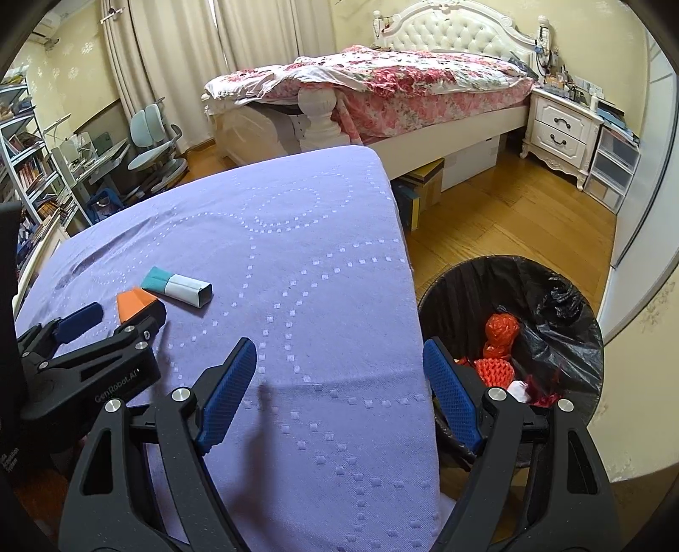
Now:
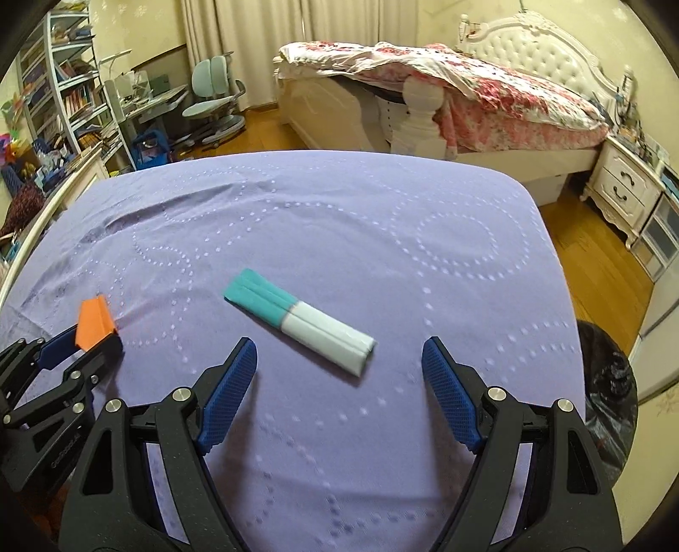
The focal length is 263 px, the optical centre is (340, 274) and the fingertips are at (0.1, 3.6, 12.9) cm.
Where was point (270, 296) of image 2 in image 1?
[161, 276]
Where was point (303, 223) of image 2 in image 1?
[188, 229]
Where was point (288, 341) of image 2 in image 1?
[170, 300]
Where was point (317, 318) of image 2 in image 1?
[180, 279]
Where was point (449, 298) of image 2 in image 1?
[268, 247]
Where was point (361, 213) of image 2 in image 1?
[224, 212]
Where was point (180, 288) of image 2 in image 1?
[119, 292]
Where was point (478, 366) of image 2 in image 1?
[282, 287]
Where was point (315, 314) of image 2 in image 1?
[180, 277]
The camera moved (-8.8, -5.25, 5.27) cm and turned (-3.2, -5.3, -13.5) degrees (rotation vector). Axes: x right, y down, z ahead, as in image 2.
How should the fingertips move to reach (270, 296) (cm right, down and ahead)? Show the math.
Same point in image 1: (161, 276)
Lens distortion: too large to triangulate
Depth ≈ 13.7 cm
Right of the camera ≈ -3.8 cm
Down from the camera ≈ 1.2 cm
Offset = (right, down, depth) - fingertips = (-3.8, 1.2, 13.7) - (0.1, 3.6, 12.9) = (-3.9, -2.4, 0.8) cm
Between the fingers? no
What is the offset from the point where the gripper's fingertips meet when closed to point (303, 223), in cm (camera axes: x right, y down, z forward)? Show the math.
Same point in image 1: (188, 229)
Lens distortion: too large to triangulate
Depth ≈ 18.3 cm
Right of the camera ≈ -2.7 cm
Down from the camera ≈ -3.7 cm
Offset = (right, down, depth) - fingertips = (-2.7, -3.7, 18.3) - (0.1, 3.6, 12.9) = (-2.8, -7.3, 5.4) cm
Between the fingers? no
